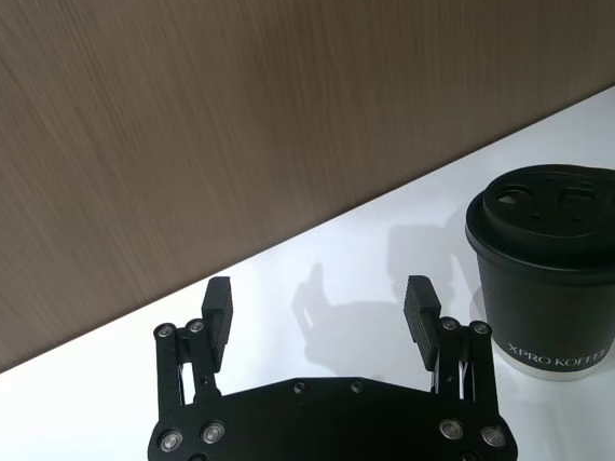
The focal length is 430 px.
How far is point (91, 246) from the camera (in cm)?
34.3
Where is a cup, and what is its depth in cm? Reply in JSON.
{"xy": [559, 233], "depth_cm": 19.2}
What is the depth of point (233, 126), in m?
0.35
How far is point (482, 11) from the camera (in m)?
0.43
